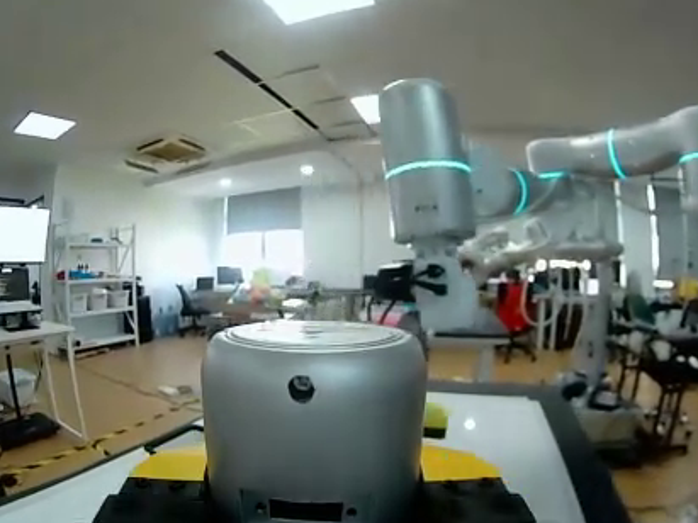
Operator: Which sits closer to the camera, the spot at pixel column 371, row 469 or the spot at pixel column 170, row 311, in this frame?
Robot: spot at pixel column 371, row 469
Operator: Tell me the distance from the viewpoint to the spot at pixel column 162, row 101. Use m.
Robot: 2.8
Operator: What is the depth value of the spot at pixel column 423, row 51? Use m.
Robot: 2.3
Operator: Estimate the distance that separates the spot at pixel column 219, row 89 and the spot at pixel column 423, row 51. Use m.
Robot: 1.7
